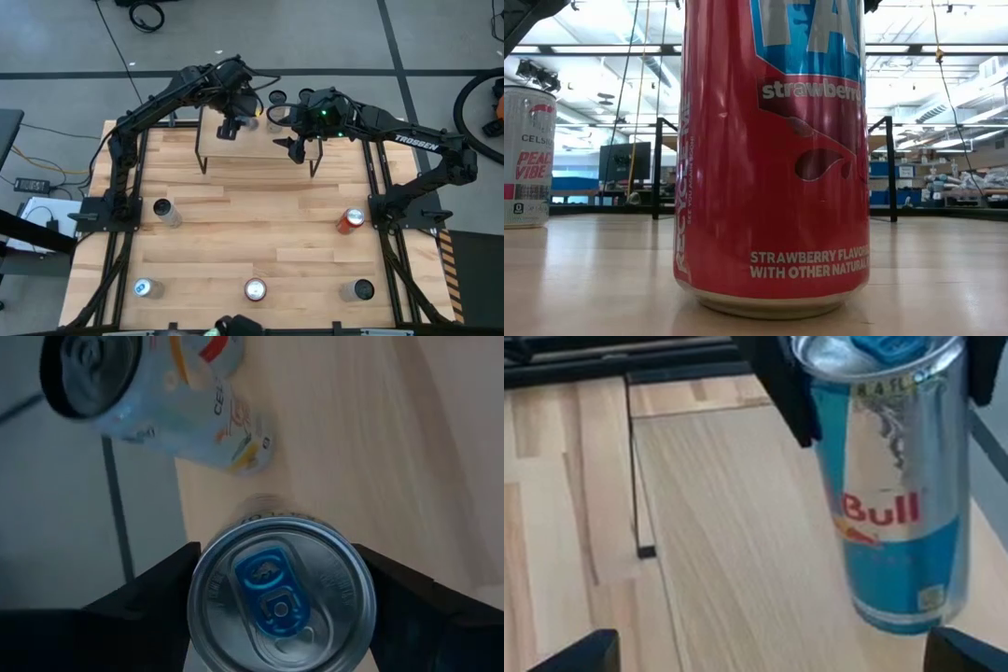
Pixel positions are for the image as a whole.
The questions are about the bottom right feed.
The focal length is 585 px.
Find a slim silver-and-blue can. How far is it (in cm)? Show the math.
Position in the image: (892, 466)
Endpoints: (819, 463), (968, 457)
Size in pixels = √((968 - 819)² + (463 - 457)²) = 149 px
True size ≈ 5.0 cm
Distance = focal length · true size / size in pixels = 585 · 5.0 / 149 = 19.6 cm
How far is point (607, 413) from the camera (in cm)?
58.9
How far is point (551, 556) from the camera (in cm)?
48.2
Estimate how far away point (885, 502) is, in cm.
20.1
